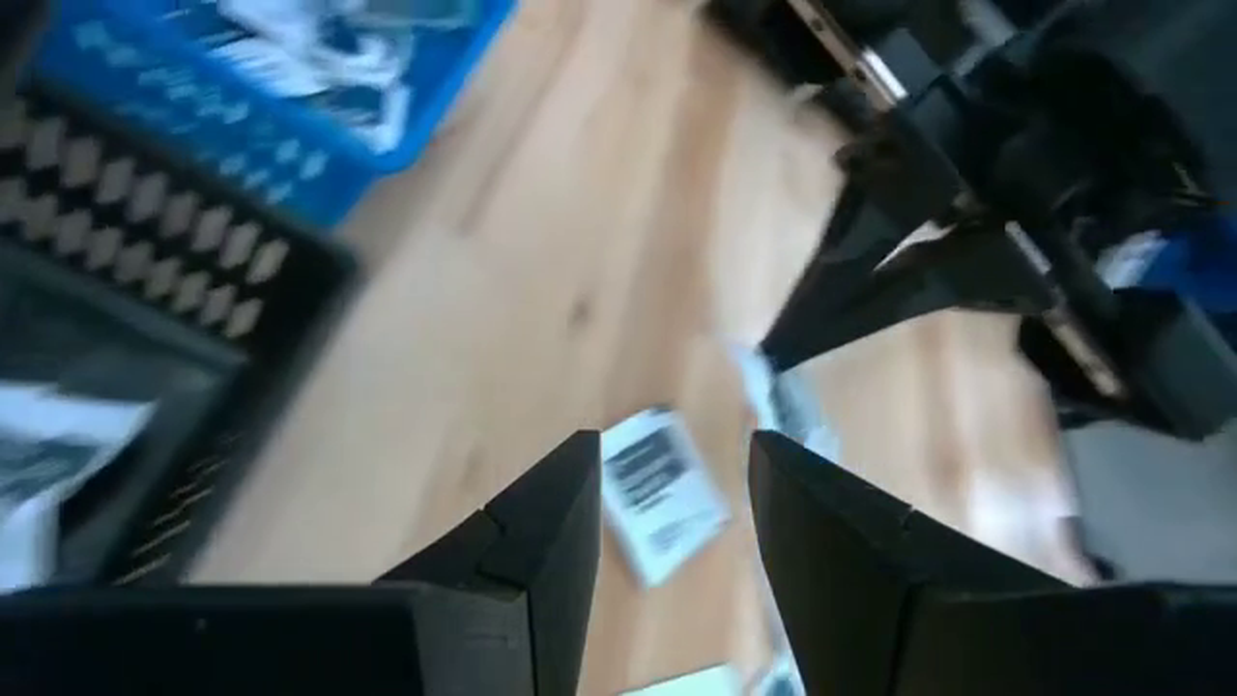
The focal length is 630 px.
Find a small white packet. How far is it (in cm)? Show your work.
Position in the image: (663, 501)
Edges: (619, 423), (691, 556)
Apparent size = sqrt((691 - 619)^2 + (556 - 423)^2) = 151 px
Real size: about 5.7 cm
Depth = focal length * real size / apparent size = 630 * 5.7 / 151 = 23.8 cm
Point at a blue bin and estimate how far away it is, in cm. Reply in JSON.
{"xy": [126, 64], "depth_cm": 15.3}
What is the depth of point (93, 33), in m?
0.148
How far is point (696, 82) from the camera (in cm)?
40.1
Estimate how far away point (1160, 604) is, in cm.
3.5
